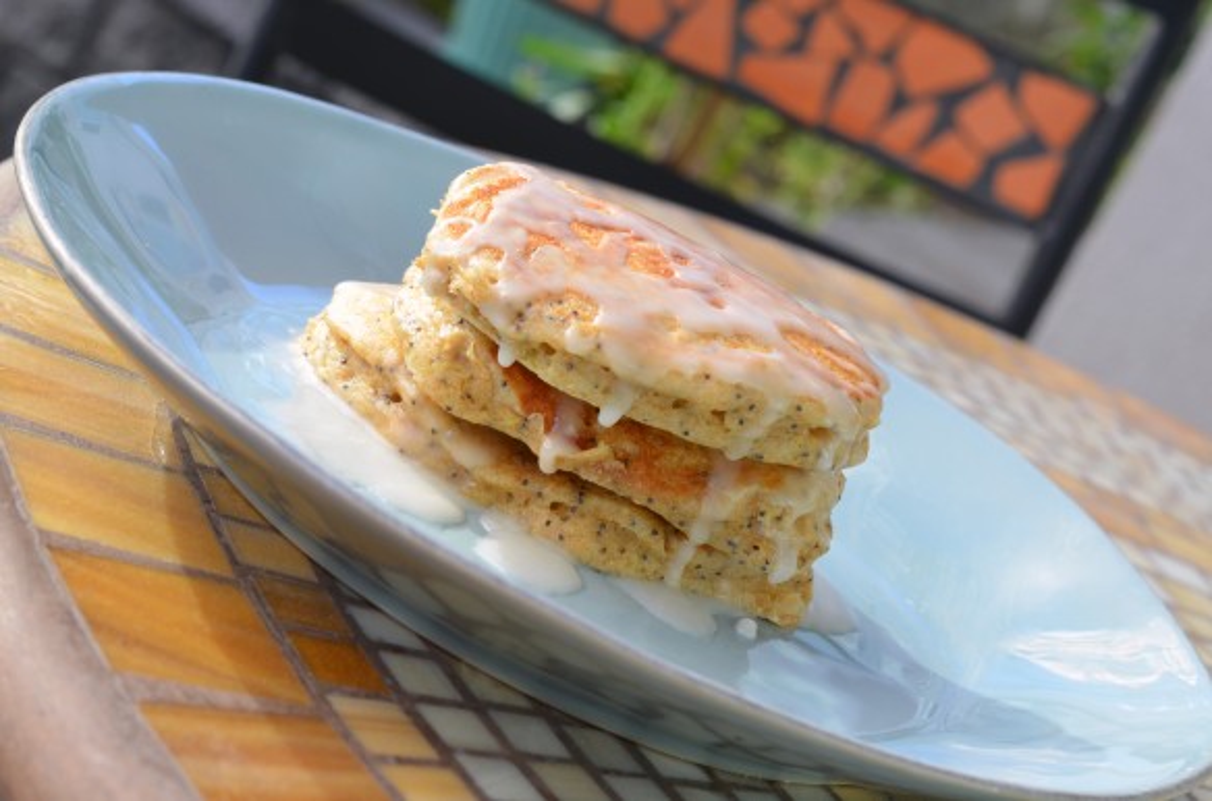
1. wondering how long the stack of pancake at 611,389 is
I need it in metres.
0.092 metres
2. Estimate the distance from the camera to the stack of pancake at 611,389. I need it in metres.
0.395 metres
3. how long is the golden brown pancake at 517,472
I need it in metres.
0.098 metres
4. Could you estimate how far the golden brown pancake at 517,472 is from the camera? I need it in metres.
0.407 metres
